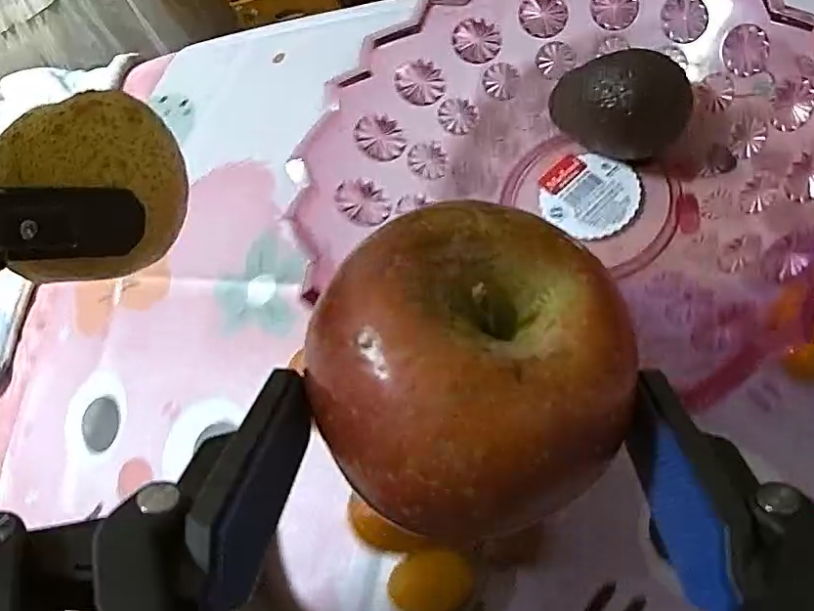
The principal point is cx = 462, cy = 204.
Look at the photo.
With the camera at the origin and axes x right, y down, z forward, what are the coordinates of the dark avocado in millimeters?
(75, -54, 273)
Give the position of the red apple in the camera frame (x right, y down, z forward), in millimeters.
(1, 21, 98)
